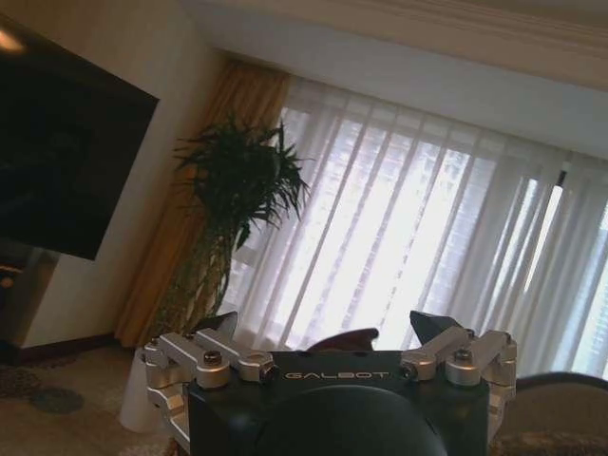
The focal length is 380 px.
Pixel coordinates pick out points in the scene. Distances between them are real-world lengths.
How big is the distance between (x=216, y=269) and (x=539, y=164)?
2.16 meters

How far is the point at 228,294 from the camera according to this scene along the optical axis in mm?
2708

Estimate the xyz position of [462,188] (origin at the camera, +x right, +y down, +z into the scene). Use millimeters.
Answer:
(1048, -289, 2497)

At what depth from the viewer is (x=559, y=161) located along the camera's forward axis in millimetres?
2415

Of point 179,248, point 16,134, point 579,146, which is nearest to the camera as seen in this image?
point 16,134

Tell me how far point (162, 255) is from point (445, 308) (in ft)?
6.43

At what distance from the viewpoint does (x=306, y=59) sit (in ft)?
7.62

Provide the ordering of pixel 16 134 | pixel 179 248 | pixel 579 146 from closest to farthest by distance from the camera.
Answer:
pixel 16 134, pixel 579 146, pixel 179 248

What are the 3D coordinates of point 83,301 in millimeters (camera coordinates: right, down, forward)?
(-1383, 435, 2316)

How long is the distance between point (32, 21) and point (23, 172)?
1.23 m

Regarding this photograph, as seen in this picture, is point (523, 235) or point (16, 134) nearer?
point (16, 134)

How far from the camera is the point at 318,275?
2.60m

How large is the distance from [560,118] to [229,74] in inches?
84.43

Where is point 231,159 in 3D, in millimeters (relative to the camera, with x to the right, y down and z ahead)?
(-374, -368, 1896)

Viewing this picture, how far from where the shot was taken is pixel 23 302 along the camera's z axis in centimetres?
205.3

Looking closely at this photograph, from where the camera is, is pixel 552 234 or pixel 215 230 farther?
pixel 552 234

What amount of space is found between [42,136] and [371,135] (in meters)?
1.95

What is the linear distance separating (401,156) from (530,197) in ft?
2.86

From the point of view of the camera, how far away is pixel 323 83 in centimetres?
276.7

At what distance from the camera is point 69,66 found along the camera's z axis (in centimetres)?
170.7

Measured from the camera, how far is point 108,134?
73.84 inches

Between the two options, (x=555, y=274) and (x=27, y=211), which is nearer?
(x=27, y=211)

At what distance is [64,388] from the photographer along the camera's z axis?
6.479 feet
